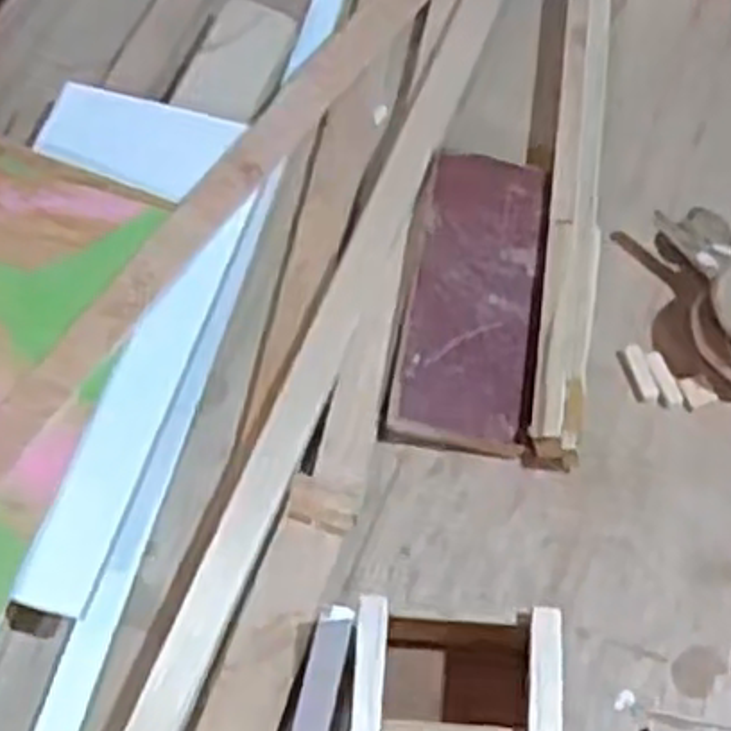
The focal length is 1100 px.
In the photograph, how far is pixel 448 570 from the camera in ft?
2.233

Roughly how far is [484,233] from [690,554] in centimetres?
26.1

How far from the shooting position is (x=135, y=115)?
0.816m

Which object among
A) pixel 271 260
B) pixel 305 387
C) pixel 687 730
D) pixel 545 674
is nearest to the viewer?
pixel 545 674

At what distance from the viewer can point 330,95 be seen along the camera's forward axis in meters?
0.851

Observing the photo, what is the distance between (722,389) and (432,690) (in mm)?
285

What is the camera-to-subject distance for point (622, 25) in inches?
35.56

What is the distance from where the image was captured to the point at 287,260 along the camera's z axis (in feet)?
2.586

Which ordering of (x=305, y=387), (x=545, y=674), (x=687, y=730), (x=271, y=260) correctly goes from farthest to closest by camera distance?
(x=271, y=260) → (x=305, y=387) → (x=687, y=730) → (x=545, y=674)

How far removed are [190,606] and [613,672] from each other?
0.258 metres

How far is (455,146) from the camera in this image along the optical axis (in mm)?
826

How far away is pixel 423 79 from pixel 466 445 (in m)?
0.310

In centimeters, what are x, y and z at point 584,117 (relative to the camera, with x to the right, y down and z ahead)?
(16.3, -18.3, 82.7)

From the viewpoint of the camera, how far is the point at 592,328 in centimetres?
76.4

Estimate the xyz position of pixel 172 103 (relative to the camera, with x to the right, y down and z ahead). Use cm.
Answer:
(-14.1, -19.2, 83.5)

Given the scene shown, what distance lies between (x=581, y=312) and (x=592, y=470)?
4.37 inches

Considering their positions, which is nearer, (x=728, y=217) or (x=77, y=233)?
(x=77, y=233)

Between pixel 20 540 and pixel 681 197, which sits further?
pixel 681 197

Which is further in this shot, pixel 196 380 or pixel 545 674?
pixel 196 380

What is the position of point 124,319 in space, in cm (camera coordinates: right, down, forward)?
(-15.2, -2.8, 70.4)

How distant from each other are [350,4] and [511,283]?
29.0cm

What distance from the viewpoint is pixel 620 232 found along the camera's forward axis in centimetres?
80.6

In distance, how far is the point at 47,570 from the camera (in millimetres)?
641
